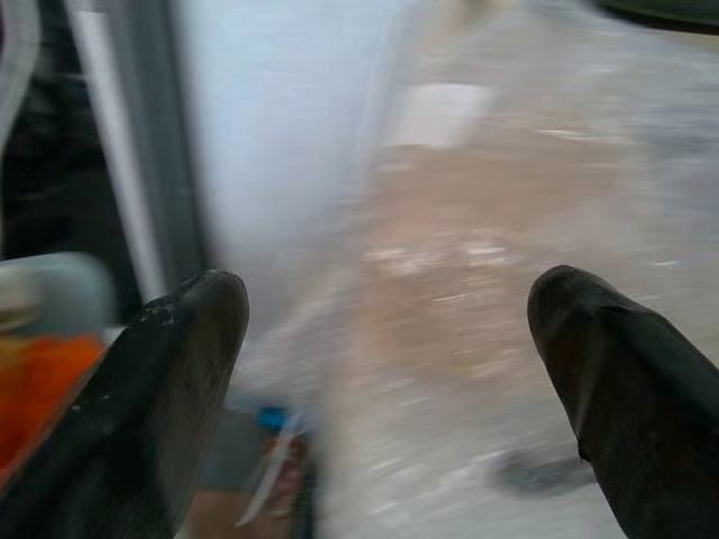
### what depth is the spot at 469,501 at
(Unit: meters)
It's about 0.175 m away.

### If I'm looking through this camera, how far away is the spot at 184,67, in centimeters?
About 63.3 cm.

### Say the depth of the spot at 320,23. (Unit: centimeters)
Roughly 57.5 cm from the viewpoint.

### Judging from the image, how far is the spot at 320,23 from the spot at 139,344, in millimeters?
Approximately 601 mm.

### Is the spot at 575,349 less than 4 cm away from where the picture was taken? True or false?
False.

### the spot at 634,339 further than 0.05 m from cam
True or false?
True.

